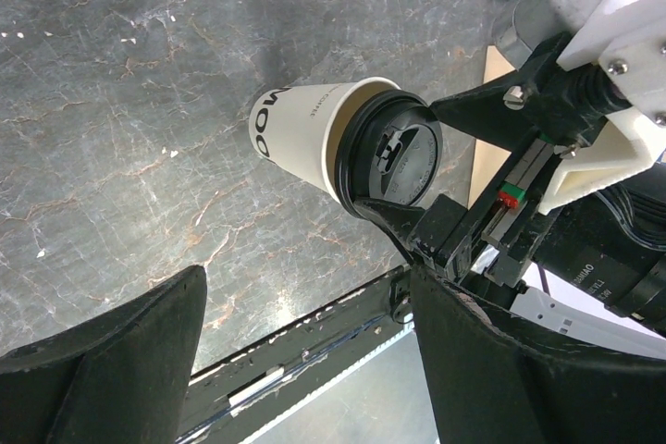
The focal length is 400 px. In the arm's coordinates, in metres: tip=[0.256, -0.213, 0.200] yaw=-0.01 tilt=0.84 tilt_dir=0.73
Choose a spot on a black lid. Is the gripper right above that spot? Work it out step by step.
Black lid: pixel (388, 156)
Where the gripper would land: (138, 177)
Gap right in the picture ≈ 0.114 m
Gap up in the picture ≈ 0.020 m
Picture right, in the arm's axes = (cos(yaw), sin(yaw)) = (cos(-0.01), sin(-0.01)) = (1.000, -0.010)
Picture up, in the arm's axes = (-sin(yaw), cos(yaw)) = (0.010, 1.000)
Move = gap right × picture right + gap up × picture up = 0.114 × (1.000, -0.010) + 0.020 × (0.010, 1.000) = (0.114, 0.019) m
Target = tip + move = (0.256, -0.213) + (0.114, 0.019) = (0.370, -0.194) m
Length of the move = √(0.114² + 0.019²) = 0.116 m
Lined up (within 0.02 m)? 0.116 ≥ 0.02, so no
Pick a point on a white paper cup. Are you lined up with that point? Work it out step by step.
White paper cup: pixel (301, 115)
Where the gripper would land: (138, 177)
Gap right in the picture ≈ 0.090 m
Gap up in the picture ≈ 0.043 m
Picture right, in the arm's axes = (cos(yaw), sin(yaw)) = (cos(-0.01), sin(-0.01)) = (1.000, -0.010)
Picture up, in the arm's axes = (-sin(yaw), cos(yaw)) = (0.010, 1.000)
Move = gap right × picture right + gap up × picture up = 0.090 × (1.000, -0.010) + 0.043 × (0.010, 1.000) = (0.090, 0.042) m
Target = tip + move = (0.256, -0.213) + (0.090, 0.042) = (0.346, -0.171) m
Length of the move = √(0.090² + 0.042²) = 0.099 m
Lined up (within 0.02 m)? 0.099 ≥ 0.02, so no
